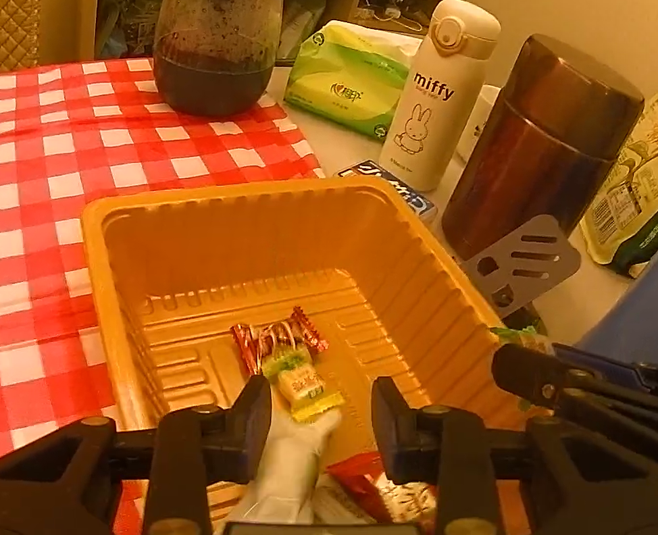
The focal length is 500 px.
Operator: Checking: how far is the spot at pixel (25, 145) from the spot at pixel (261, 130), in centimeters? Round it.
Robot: 23 cm.
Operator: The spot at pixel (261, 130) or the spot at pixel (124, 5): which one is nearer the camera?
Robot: The spot at pixel (261, 130).
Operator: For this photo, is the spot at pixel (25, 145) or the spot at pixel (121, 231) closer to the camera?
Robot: The spot at pixel (121, 231).
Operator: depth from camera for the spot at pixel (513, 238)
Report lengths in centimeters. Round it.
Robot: 35 cm.
